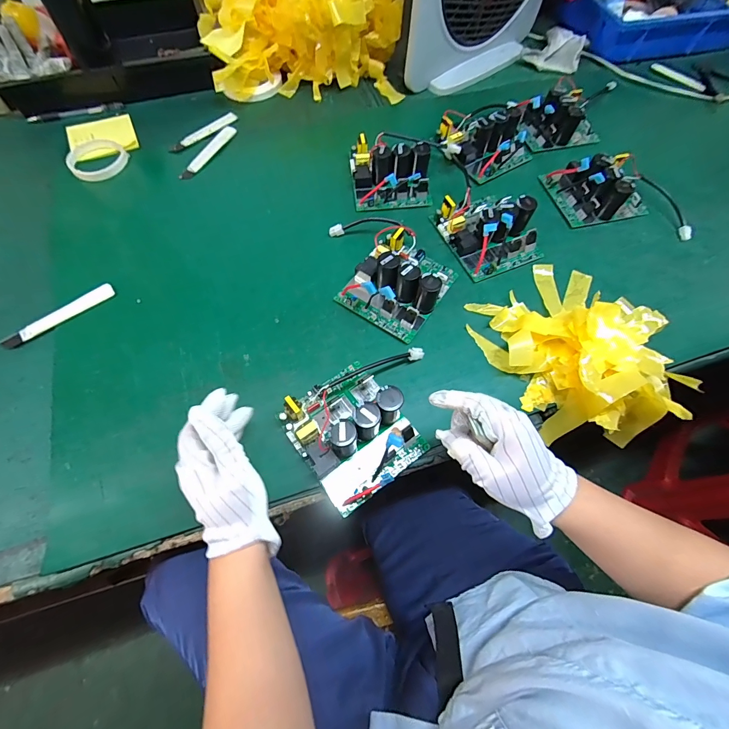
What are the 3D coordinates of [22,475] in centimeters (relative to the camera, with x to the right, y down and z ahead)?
(-37.5, 12.2, 39.2)

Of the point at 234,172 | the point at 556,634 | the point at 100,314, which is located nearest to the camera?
the point at 556,634

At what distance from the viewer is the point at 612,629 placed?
0.899ft

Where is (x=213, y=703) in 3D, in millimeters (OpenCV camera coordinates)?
(-112, 252, 266)

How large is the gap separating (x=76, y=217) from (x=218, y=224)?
0.209 m

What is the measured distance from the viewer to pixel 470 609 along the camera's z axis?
0.406 m

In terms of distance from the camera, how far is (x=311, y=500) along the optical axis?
39.5 cm

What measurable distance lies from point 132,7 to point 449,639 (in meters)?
1.061

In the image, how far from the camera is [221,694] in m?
0.267

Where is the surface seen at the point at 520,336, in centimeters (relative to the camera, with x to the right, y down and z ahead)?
(19.1, -3.4, 43.7)

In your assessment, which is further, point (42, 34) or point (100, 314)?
point (42, 34)

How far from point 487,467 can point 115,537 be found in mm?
372

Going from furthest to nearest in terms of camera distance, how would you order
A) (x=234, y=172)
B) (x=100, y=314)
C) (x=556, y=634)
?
1. (x=234, y=172)
2. (x=100, y=314)
3. (x=556, y=634)

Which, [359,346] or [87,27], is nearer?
[359,346]

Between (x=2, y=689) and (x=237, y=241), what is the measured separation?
3.909 feet

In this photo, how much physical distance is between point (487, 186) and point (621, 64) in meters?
0.531

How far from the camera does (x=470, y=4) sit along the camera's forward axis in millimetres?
627

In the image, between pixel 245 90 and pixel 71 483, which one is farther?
pixel 245 90

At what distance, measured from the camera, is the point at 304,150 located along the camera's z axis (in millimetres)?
636

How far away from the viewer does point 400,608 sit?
0.476 m

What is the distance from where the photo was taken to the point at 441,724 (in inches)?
11.97

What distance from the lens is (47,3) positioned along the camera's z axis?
0.573 meters

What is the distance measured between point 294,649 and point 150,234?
22.41 inches
